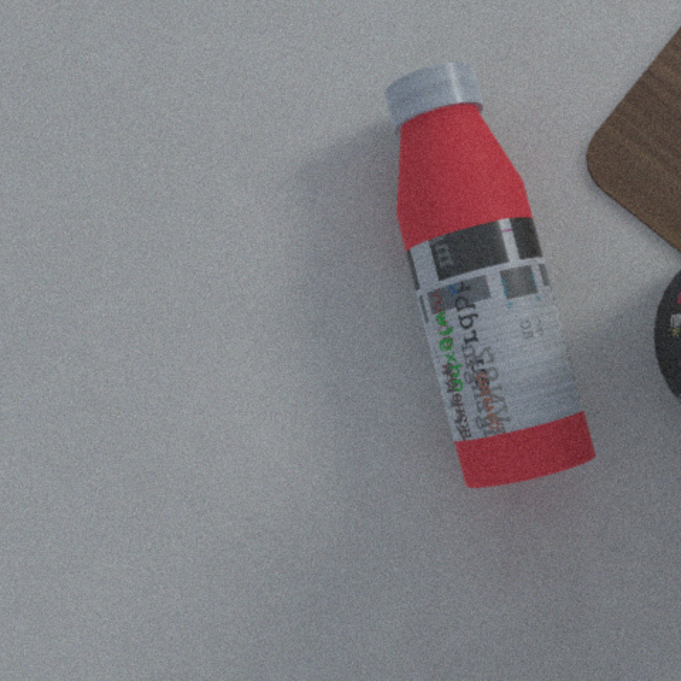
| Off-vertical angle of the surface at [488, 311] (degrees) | 81 |
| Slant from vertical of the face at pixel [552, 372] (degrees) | 57 |
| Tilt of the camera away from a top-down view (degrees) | 4 |
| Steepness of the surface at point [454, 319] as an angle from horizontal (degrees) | 39 |
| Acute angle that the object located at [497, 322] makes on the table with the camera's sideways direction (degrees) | 76 |
